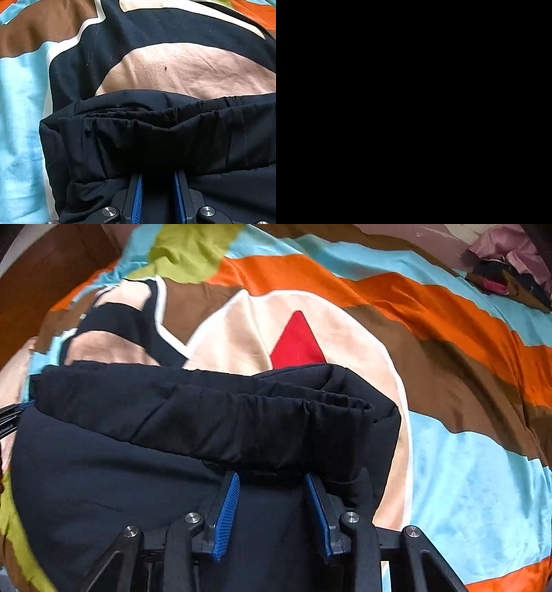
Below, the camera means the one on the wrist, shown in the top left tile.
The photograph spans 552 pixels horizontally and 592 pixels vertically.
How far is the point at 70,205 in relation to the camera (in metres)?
0.11

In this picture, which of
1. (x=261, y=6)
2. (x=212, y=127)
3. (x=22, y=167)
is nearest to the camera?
(x=212, y=127)

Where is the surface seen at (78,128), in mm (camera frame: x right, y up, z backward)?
(-37, -10, -112)

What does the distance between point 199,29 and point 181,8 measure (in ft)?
0.13

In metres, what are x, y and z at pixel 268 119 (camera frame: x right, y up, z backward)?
(0.095, -0.004, -0.113)

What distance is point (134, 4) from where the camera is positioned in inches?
8.29

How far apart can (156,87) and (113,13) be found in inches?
4.43

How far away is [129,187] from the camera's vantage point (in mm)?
99

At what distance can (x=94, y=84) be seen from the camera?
17.3cm

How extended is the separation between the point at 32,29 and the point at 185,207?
0.26 metres

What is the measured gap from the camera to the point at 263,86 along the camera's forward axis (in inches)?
6.81

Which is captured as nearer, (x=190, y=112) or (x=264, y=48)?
(x=190, y=112)

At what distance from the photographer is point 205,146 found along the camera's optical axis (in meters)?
0.11

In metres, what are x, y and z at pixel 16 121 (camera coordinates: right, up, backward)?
(-0.129, -0.007, -0.169)

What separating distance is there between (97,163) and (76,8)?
0.22 meters

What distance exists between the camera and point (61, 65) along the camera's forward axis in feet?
0.59

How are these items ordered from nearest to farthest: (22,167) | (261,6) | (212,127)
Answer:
(212,127) < (22,167) < (261,6)

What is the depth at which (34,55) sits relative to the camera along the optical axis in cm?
19.4

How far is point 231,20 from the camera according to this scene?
195 mm

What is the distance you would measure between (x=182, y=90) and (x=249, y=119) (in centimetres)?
6.6

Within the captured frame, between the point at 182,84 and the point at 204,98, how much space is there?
2.5cm

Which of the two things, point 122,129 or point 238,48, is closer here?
point 122,129

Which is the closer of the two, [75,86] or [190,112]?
[190,112]
